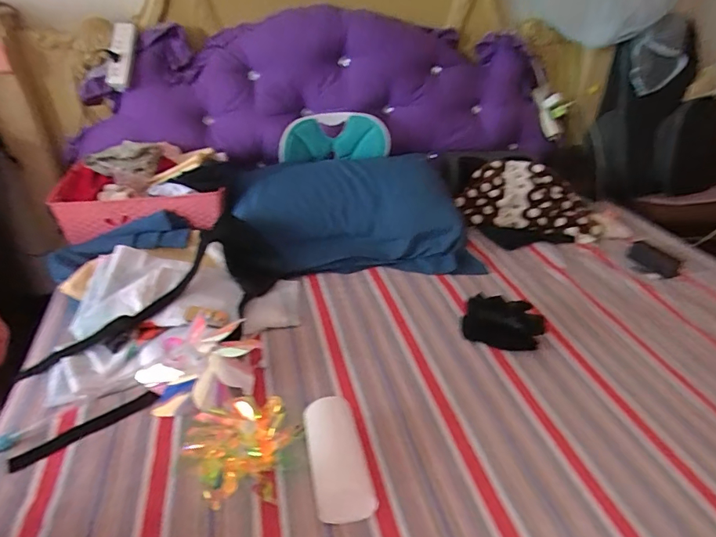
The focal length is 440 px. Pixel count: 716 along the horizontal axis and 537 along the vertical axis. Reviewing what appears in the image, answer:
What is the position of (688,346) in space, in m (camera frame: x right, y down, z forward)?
(0.707, 0.166, 0.943)

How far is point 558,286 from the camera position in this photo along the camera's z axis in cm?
116.2

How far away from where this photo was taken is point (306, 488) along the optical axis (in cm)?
66.8

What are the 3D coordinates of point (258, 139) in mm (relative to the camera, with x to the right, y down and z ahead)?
(-315, -406, 1391)

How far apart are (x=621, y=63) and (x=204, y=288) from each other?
1.617 meters

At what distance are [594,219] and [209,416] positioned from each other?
4.071 ft

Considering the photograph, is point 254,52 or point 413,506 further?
point 254,52

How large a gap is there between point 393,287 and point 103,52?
1017mm

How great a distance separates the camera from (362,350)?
36.49 inches

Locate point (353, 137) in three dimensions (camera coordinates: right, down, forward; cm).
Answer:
(-1.3, -40.6, 136.8)

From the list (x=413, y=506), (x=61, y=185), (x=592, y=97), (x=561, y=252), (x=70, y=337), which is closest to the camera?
(x=413, y=506)

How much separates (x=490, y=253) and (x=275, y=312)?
639 millimetres

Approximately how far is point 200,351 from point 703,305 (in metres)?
1.149

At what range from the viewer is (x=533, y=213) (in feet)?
4.440

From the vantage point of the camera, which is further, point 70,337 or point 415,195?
point 415,195

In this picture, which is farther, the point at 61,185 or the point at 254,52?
the point at 254,52

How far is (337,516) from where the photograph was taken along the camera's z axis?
2.094ft

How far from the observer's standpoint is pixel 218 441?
0.700 metres

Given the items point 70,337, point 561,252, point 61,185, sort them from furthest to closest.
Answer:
point 561,252 > point 61,185 > point 70,337

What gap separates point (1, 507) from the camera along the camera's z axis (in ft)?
2.097

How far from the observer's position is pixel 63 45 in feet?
4.044

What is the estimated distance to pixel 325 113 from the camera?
1407 mm

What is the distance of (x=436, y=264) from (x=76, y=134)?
109.1 centimetres
